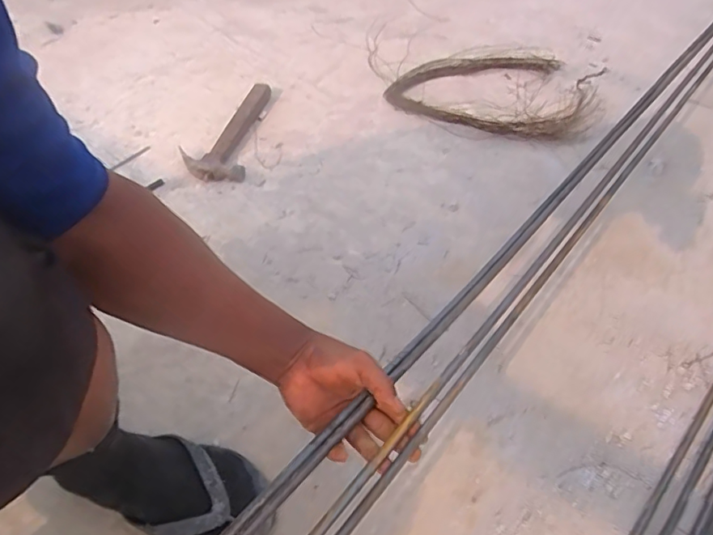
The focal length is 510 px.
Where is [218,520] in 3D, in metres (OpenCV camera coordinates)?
(-0.143, 0.265, 0.540)

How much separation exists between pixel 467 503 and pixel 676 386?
330 millimetres

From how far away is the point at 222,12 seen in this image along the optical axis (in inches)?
62.33

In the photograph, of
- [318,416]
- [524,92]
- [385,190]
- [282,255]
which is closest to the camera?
[318,416]

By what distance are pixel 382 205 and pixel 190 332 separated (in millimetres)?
497

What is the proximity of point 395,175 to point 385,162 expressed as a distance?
0.132ft

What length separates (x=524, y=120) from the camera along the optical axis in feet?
3.33

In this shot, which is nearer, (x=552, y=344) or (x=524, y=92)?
(x=552, y=344)

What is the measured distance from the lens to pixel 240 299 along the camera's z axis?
457 millimetres

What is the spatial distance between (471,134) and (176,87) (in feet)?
2.28

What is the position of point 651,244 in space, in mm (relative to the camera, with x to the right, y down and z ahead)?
(471, -38, 798)

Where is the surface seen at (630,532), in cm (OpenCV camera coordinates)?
(30.7, 29.8, 56.0)

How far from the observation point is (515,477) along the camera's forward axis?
605mm

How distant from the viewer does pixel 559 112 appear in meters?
0.99

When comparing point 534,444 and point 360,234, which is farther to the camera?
point 360,234

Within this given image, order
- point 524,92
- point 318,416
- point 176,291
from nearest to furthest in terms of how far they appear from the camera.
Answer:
point 176,291
point 318,416
point 524,92

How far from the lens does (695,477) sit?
58.8cm

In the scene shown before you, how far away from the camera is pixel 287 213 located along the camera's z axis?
2.872 feet

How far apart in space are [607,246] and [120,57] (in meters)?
1.26

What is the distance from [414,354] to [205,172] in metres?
0.61

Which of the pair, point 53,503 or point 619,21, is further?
point 619,21

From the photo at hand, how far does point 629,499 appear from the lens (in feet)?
1.91

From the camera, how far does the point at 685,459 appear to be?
60.3 cm
